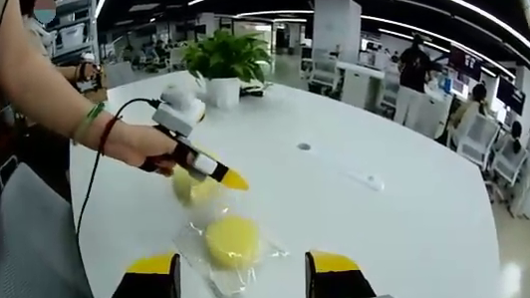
### Before I do anything, I need to know how wide the round yellow silicone block seen at column 233, row 235 is.
7.6 cm

### distance from the round yellow silicone block seen at column 233, row 235 to the potted plant seen at column 226, row 59?
67.1 cm

### Depth reading at the round yellow silicone block seen at column 233, row 235?
29.9 cm

